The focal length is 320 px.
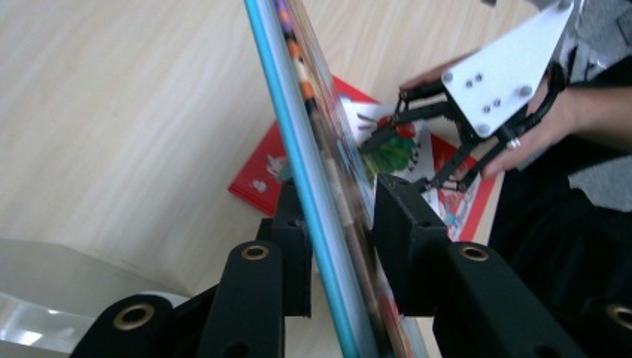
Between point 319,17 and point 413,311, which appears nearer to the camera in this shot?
point 413,311

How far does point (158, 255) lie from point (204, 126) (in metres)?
0.139

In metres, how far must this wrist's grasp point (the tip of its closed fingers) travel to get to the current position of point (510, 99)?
0.165

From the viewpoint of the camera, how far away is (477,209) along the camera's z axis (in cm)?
35.5

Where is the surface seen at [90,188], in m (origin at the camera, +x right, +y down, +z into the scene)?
(-0.219, 0.009, 0.312)

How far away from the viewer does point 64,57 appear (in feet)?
1.128

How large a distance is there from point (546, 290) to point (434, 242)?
382mm

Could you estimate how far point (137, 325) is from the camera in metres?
0.054

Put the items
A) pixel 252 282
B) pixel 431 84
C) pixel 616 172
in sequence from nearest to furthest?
pixel 252 282 < pixel 431 84 < pixel 616 172

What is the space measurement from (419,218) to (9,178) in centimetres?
38.7

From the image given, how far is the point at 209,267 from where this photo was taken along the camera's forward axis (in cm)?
30.8

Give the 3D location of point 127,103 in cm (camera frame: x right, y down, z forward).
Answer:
(-19.9, -8.0, 34.0)

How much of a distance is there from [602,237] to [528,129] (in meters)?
0.249

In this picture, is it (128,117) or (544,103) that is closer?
(544,103)

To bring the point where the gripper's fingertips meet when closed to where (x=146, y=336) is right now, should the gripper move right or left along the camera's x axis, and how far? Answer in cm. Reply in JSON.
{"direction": "left", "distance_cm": 3.7}

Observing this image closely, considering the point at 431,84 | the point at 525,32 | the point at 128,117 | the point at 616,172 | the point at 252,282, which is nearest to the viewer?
the point at 252,282

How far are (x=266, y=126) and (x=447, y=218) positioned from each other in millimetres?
220

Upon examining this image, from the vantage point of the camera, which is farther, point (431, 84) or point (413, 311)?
point (431, 84)

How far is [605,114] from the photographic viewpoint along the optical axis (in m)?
0.297

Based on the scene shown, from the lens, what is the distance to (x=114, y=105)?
1.106 ft

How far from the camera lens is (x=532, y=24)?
20.4 cm

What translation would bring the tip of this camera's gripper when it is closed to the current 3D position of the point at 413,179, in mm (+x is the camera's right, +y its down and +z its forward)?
(92, -7, 224)

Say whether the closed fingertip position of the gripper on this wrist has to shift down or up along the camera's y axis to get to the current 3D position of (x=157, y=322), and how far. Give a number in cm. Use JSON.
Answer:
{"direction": "down", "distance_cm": 1.7}

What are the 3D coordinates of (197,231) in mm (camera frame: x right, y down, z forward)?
(-116, 52, 315)

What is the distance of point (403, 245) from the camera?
0.081m

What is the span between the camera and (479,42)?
431 mm

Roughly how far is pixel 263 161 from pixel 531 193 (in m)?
0.397
